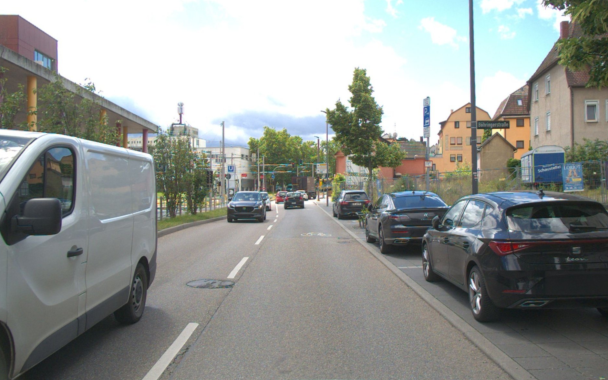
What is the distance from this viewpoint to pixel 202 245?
14.2 metres

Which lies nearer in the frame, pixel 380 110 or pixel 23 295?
pixel 23 295

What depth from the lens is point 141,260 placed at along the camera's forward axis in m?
5.93

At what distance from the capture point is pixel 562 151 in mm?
36360

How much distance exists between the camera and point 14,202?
355 centimetres

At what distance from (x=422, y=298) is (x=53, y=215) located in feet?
17.8

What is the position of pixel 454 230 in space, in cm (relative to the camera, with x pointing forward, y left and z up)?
(748, -217, -55)

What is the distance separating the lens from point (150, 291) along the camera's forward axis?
6.41 m

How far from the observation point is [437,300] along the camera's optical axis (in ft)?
23.8

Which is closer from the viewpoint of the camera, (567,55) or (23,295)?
(23,295)

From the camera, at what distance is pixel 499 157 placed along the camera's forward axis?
54.1m

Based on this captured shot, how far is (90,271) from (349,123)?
55.5 ft

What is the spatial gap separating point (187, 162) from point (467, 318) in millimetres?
18013

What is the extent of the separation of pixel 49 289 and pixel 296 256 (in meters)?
8.77

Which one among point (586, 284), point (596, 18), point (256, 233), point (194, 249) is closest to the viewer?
point (596, 18)

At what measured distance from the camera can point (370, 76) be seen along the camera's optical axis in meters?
20.5

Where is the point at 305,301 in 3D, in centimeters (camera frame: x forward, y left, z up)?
(737, -2, -150)

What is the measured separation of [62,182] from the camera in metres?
4.06

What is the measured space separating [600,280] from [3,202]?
541cm

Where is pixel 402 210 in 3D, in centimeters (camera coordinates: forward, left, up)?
(1182, -224, -45)

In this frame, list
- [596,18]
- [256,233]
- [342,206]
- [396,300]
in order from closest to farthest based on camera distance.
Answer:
[596,18]
[396,300]
[256,233]
[342,206]

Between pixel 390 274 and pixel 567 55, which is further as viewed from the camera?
pixel 390 274

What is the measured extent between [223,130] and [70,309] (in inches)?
2554
